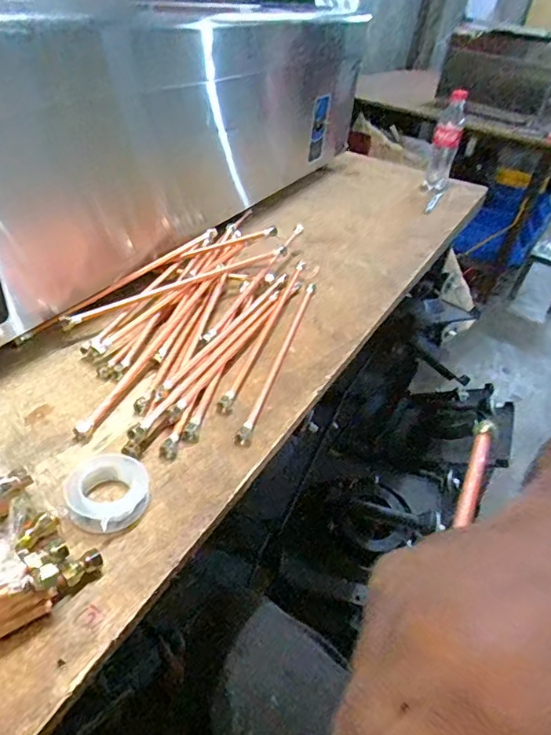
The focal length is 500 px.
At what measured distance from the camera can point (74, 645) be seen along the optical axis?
311mm

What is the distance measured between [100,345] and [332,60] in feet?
2.847

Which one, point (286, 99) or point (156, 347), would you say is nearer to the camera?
point (156, 347)

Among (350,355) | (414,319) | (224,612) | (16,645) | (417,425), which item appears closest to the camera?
(16,645)

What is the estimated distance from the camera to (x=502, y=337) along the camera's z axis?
216.4 cm

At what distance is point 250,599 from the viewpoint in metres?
0.860

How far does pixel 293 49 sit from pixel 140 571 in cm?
115.4

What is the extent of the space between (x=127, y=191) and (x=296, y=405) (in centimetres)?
47.3

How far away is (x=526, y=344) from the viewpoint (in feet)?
7.020

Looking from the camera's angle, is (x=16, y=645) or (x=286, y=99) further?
(x=286, y=99)

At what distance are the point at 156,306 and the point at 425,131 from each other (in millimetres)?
1922

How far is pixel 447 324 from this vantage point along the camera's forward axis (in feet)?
3.691

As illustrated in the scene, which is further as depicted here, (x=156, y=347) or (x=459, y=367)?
(x=459, y=367)

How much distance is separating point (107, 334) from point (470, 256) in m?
2.134

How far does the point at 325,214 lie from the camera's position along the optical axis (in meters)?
0.904

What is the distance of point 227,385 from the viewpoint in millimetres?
506

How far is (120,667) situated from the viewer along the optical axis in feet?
2.591

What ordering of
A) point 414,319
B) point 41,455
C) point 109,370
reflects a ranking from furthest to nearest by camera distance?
point 414,319 > point 109,370 > point 41,455

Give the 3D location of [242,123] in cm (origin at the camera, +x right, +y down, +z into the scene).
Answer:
(-9.1, -66.5, 135.9)

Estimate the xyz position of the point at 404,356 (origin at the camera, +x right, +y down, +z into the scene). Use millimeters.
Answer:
(301, -27, 1162)

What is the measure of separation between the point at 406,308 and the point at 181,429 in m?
0.747

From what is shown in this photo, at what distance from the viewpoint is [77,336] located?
1.802 feet

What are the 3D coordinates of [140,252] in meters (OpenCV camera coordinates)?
(-0.185, -0.158, 0.685)
